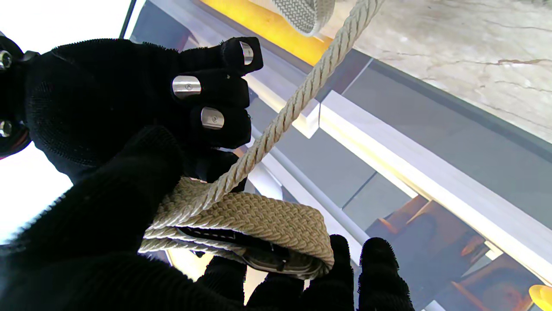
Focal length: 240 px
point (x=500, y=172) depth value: 12.0 in
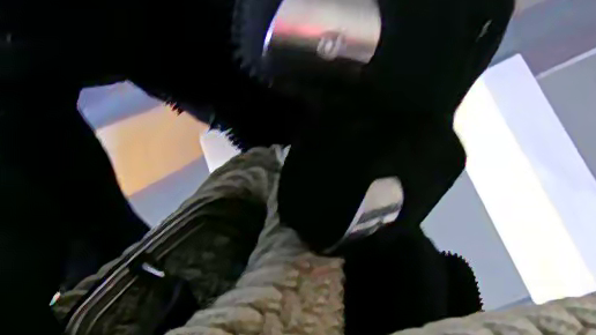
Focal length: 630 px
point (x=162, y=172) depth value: 20.9 in
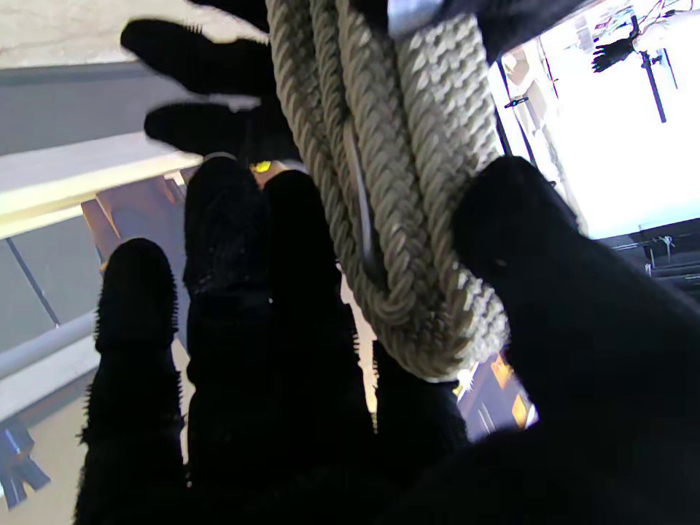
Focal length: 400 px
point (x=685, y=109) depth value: 120.6 in
